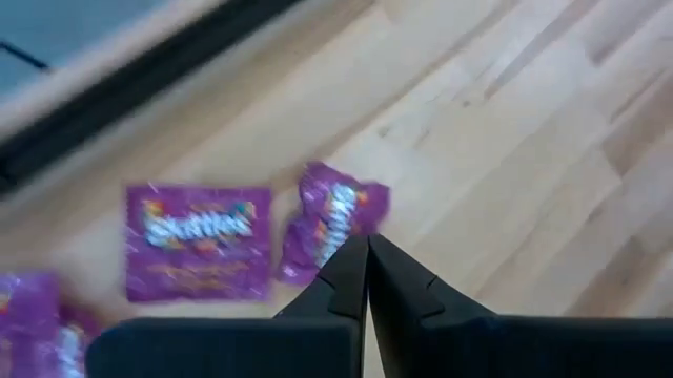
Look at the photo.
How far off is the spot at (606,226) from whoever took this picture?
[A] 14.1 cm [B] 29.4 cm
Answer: B
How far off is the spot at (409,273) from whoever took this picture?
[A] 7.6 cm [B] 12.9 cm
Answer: A
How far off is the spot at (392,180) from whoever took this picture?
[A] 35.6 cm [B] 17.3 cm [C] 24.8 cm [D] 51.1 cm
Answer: C
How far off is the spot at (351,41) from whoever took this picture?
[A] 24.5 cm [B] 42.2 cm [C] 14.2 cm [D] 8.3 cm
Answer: A
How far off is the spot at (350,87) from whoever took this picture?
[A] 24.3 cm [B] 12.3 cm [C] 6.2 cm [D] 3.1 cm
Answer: A
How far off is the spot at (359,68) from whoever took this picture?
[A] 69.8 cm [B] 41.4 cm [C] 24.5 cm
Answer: C
